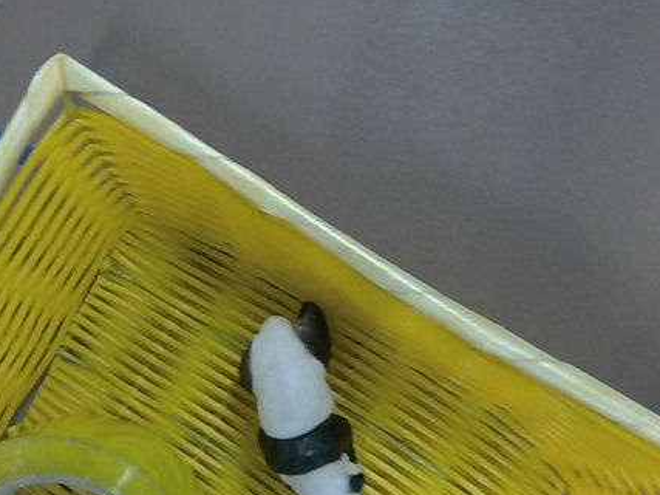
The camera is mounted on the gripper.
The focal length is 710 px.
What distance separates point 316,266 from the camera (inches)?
9.9 inches
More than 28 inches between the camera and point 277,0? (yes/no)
no
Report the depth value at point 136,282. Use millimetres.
300 millimetres
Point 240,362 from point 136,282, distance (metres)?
0.057 metres
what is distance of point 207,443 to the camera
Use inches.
11.5 inches
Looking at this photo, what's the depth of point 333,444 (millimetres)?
267 millimetres
